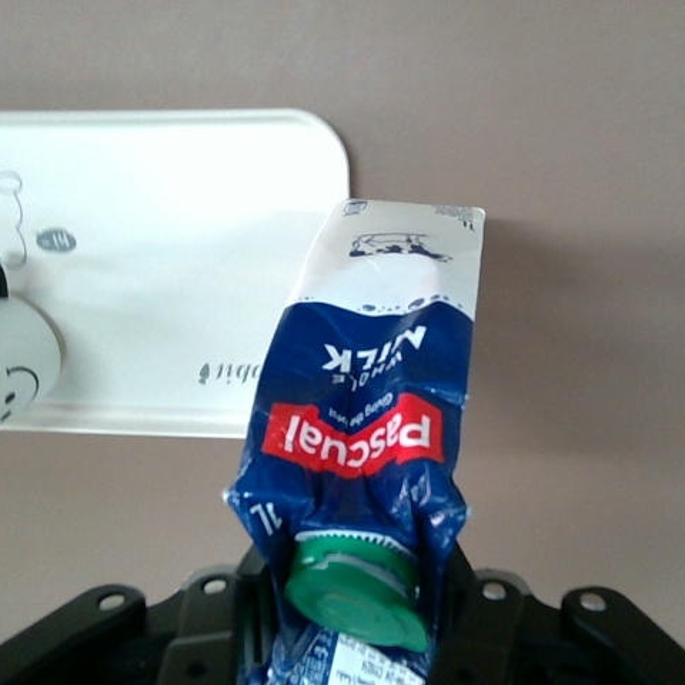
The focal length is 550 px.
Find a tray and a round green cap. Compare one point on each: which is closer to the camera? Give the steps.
Tray: at (157, 231), depth ~ 35.8 cm
Round green cap: at (354, 585), depth ~ 12.4 cm
Compare the depths: 12.4 < 35.8
Closer: round green cap
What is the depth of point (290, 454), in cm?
13.7
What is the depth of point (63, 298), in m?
0.381
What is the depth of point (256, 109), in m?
0.327
